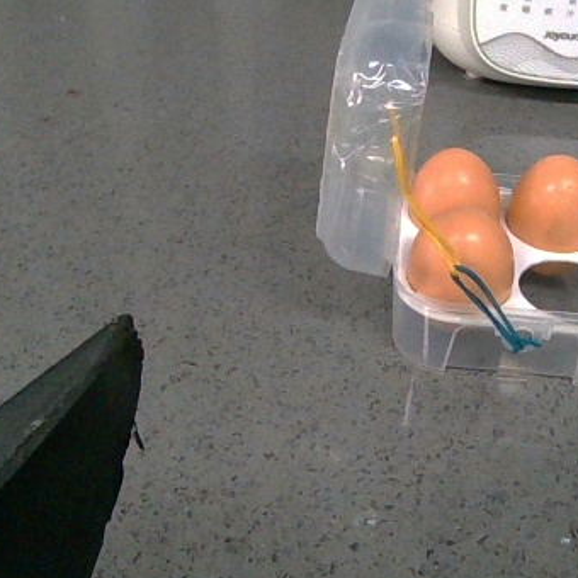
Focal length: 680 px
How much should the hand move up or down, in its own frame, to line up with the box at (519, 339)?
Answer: down: 101 mm
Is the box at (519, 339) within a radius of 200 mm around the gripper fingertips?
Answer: yes
